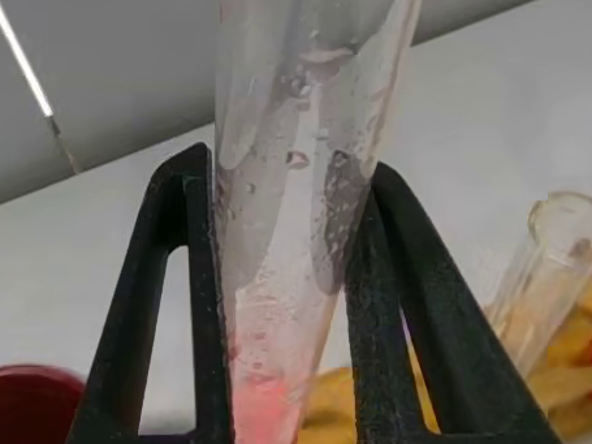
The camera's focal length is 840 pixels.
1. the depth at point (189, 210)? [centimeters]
11.9 cm, roughly.
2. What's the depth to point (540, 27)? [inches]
18.1 in.
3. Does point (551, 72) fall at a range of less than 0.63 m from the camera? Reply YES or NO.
YES
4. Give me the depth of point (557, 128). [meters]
It's 0.427 m away.
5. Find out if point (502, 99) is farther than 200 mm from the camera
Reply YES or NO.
YES
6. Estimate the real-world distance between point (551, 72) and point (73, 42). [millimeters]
I'd say 242 mm.
